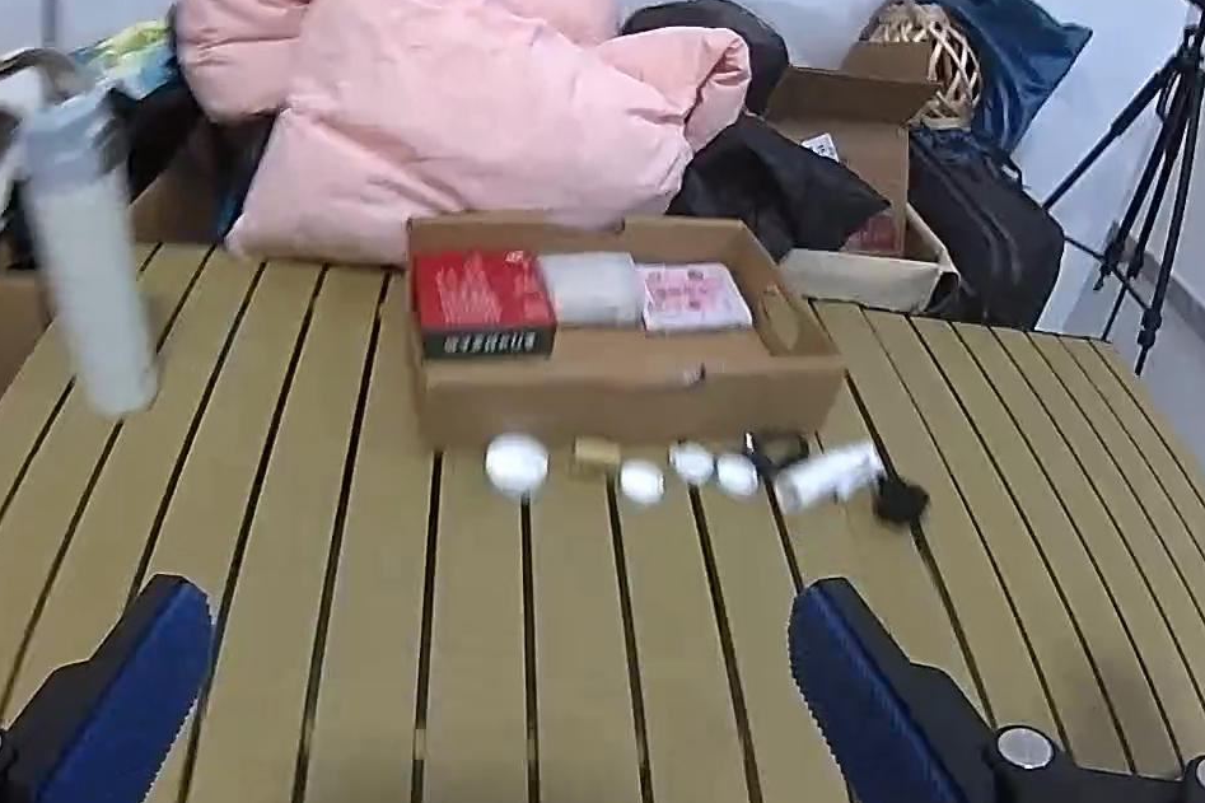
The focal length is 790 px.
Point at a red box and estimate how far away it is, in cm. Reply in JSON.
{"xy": [477, 302], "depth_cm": 60.5}
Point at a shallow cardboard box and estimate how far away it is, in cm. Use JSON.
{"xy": [774, 377], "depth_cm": 52.6}
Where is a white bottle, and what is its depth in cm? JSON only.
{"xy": [74, 187], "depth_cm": 40.9}
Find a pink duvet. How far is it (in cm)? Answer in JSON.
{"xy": [442, 60], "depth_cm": 60.9}
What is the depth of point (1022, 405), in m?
0.636
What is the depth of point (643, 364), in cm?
62.1
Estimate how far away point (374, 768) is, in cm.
35.4
